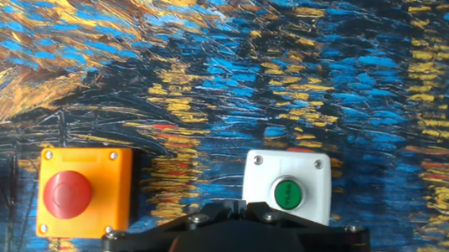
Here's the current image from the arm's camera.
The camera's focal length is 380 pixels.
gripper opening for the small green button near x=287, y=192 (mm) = 23
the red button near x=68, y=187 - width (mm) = 39
